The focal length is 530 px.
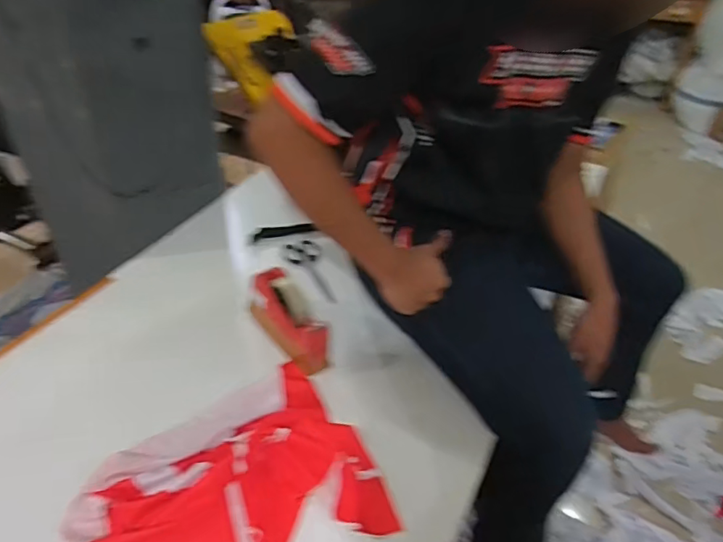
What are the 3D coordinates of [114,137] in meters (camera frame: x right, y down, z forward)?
(-0.460, -0.249, 0.950)

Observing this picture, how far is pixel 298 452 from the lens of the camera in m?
0.75

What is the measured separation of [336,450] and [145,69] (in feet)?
2.52

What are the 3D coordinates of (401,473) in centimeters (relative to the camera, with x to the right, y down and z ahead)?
(5.6, 29.5, 78.5)

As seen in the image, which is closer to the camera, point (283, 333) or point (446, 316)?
point (283, 333)

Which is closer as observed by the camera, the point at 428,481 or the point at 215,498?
the point at 215,498

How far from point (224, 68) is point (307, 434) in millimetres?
1435

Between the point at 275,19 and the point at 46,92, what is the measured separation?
3.403 feet

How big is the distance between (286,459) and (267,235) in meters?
0.57

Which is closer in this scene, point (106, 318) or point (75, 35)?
point (75, 35)

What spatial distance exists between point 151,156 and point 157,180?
2.32 inches

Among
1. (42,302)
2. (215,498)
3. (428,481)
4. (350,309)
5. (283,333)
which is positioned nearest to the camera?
(215,498)

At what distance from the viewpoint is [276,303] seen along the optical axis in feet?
3.00

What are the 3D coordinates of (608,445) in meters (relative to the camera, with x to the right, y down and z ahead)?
(0.760, 0.545, 1.740)

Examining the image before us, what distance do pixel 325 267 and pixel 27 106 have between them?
693 millimetres

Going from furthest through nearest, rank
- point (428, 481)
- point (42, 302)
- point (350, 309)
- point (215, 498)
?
1. point (42, 302)
2. point (350, 309)
3. point (428, 481)
4. point (215, 498)

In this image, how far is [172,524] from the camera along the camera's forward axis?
66.7cm

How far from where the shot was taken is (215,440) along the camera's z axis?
2.523ft

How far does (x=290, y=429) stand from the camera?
76.8 cm

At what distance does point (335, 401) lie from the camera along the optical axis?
881mm

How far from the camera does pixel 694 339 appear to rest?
2.17 meters

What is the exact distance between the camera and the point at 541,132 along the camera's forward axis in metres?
0.91

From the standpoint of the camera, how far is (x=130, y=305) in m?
1.03
